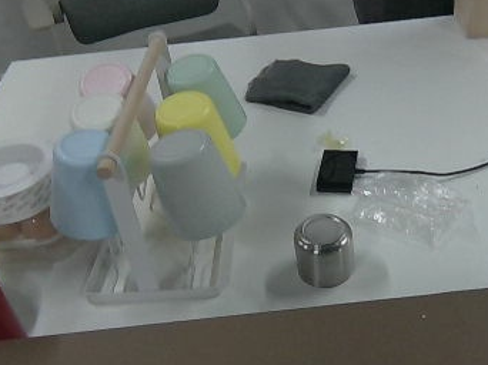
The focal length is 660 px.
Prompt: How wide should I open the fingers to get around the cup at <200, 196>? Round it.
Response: 0.06 metres wide.

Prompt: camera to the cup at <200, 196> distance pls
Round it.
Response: It's about 0.58 metres away.

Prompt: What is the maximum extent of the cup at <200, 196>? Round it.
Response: Around 0.10 metres, longest side.

